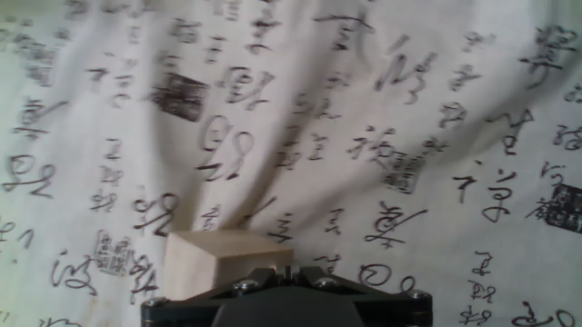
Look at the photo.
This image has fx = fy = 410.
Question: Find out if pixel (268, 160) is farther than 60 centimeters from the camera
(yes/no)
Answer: No.

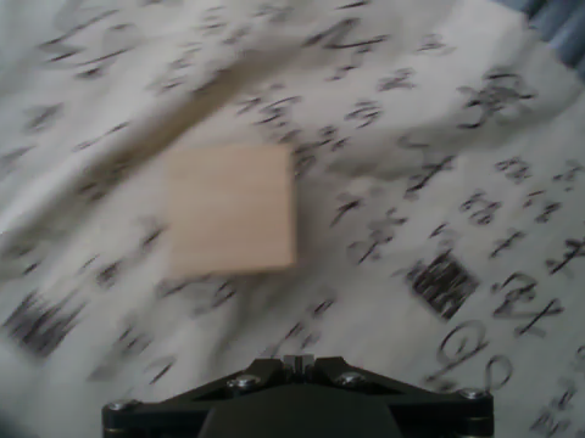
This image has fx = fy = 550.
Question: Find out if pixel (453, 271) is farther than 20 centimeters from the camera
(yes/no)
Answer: Yes.

